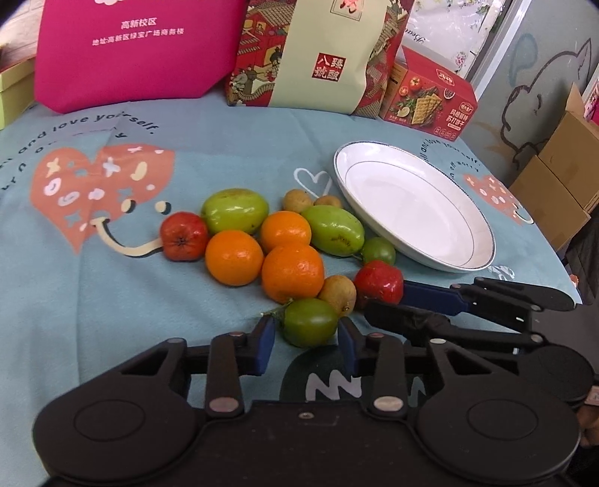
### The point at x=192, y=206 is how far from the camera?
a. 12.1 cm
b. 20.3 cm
b

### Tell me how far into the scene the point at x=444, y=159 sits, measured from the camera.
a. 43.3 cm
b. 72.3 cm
a

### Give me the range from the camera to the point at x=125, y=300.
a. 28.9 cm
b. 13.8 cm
b

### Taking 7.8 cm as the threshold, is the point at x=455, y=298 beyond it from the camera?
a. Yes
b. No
a

